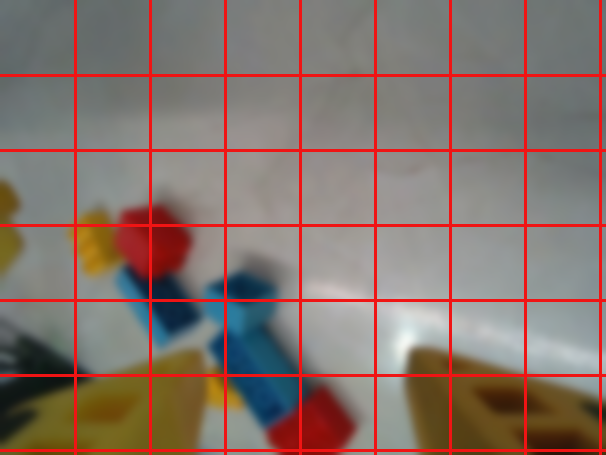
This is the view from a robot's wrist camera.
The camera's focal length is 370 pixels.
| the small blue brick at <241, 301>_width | 1.6in |
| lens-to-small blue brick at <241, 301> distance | 8.3in |
